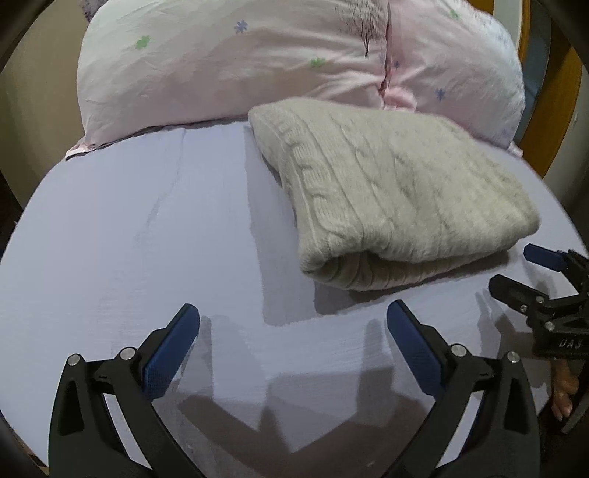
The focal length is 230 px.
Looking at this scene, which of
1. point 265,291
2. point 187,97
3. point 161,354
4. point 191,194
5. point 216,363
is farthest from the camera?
point 187,97

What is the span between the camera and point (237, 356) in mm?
100

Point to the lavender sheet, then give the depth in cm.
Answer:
[129,239], 13.7 cm

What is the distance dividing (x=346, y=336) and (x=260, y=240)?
7.8 centimetres

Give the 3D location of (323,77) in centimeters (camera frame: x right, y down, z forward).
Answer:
(3.9, -22.2, 24.4)

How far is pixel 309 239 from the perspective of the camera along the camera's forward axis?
0.087 m

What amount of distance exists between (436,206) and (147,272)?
7.00 inches

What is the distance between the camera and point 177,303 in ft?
0.376

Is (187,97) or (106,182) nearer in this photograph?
(106,182)

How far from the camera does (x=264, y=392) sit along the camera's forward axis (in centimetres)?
9.0

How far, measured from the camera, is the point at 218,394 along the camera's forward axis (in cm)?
8.8

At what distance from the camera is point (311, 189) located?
95 millimetres

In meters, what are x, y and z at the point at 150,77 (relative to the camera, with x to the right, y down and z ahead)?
(-0.179, -0.205, 0.183)

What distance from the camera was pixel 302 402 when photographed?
0.289 feet

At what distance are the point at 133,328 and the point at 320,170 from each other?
0.134 meters

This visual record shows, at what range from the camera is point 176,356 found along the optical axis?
7.8cm

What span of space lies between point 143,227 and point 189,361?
0.107 m

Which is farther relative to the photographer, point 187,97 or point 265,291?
point 187,97
